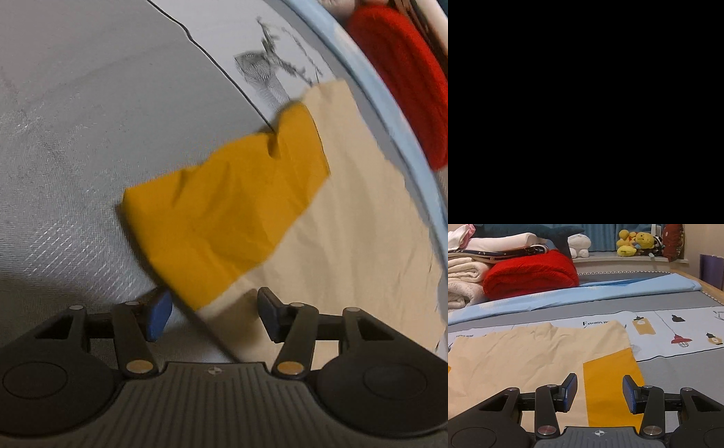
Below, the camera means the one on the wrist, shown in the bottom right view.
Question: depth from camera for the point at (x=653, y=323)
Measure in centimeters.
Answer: approx. 64.6 centimeters

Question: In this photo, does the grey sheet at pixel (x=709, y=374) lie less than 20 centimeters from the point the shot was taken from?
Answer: nope

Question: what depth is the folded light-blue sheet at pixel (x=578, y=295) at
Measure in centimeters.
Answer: approx. 93.3 centimeters

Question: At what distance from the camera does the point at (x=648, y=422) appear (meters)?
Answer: approx. 0.060 meters

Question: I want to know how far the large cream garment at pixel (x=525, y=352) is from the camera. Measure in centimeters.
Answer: approx. 52.2 centimeters

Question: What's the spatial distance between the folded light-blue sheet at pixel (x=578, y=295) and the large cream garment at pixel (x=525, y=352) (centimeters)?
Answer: approx. 50.8 centimeters

